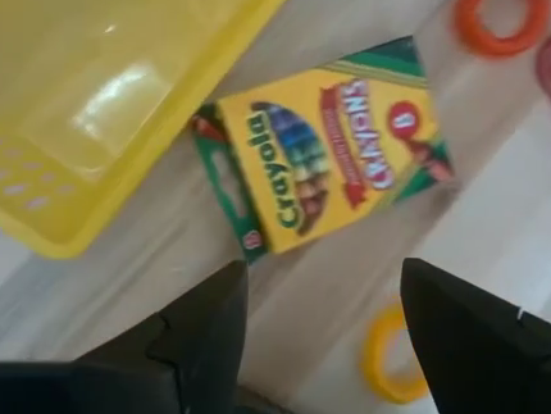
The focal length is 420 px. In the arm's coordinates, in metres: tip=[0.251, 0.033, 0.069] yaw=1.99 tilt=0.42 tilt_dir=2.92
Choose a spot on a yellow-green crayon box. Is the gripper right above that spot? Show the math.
Yellow-green crayon box: pixel (320, 150)
Where the gripper would land: (274, 247)
Gap right in the image ≈ 0.020 m
Gap up in the image ≈ 0.042 m
Image right, in the arm's axes = (cos(yaw), sin(yaw)) = (cos(1.99), sin(1.99)) = (-0.407, 0.913)
Image up, in the arm's axes = (-sin(yaw), cos(yaw)) = (-0.913, -0.407)
Move = gap right · image right + gap up · image up = 0.020 · (-0.407, 0.913) + 0.042 · (-0.913, -0.407) = (-0.046, 0.001) m
Target = tip + move = (0.251, 0.033) + (-0.046, 0.001) = (0.205, 0.034) m
Distance to move = √((-0.046)² + 0.001²) = 0.046 m
Lined up (within 0.02 m)? 0.046 ≥ 0.02, so no
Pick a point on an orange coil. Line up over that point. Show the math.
Orange coil: pixel (505, 8)
Where the gripper would land: (274, 247)
Gap right in the image ≈ 0.125 m
Gap up in the image ≈ 0.119 m
Image right, in the arm's axes = (cos(yaw), sin(yaw)) = (cos(1.99), sin(1.99)) = (-0.407, 0.913)
Image up, in the arm's axes = (-sin(yaw), cos(yaw)) = (-0.913, -0.407)
Move = gap right · image right + gap up · image up = 0.125 · (-0.407, 0.913) + 0.119 · (-0.913, -0.407) = (-0.160, 0.066) m
Target = tip + move = (0.251, 0.033) + (-0.160, 0.066) = (0.091, 0.099) m
Distance to move = √((-0.160)² + 0.066²) = 0.173 m
Lined up before moving (within 0.02 m)? 0.173 ≥ 0.02, so no
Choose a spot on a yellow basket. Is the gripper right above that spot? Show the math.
Yellow basket: pixel (72, 74)
Where the gripper would land: (274, 247)
Gap right in the image ≈ -0.081 m
Gap up in the image ≈ 0.070 m
Image right, in the arm's axes = (cos(yaw), sin(yaw)) = (cos(1.99), sin(1.99)) = (-0.407, 0.913)
Image up, in the arm's axes = (-sin(yaw), cos(yaw)) = (-0.913, -0.407)
Move = gap right · image right + gap up · image up = -0.081 · (-0.407, 0.913) + 0.070 · (-0.913, -0.407) = (-0.031, -0.102) m
Target = tip + move = (0.251, 0.033) + (-0.031, -0.102) = (0.220, -0.069) m
Distance to move = √((-0.031)² + (-0.102)²) = 0.107 m
Lined up (within 0.02 m)? 0.107 ≥ 0.02, so no
